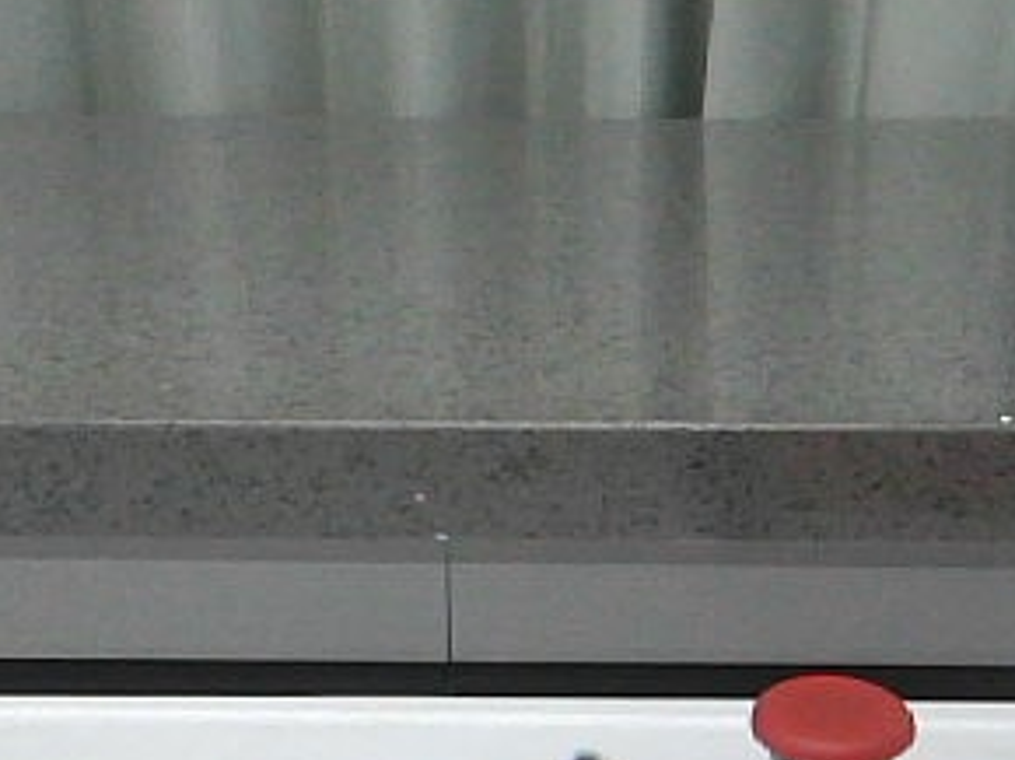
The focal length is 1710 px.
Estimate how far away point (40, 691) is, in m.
0.594
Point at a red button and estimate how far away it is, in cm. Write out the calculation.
Location: (831, 726)
Opposite edges: (754, 724), (911, 724)
Size in pixels = 911 − 754 = 157 px
Actual size ≈ 3.7 cm
Depth = focal length × actual size / size in pixels = 1710 × 3.7 / 157 = 40.3 cm
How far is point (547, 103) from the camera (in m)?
1.134
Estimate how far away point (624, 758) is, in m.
0.537
